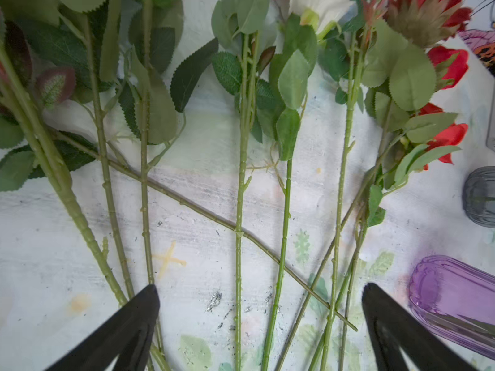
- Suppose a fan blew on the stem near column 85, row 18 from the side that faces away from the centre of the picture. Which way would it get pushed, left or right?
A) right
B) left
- A) right
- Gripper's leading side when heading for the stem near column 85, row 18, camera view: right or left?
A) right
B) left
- B) left
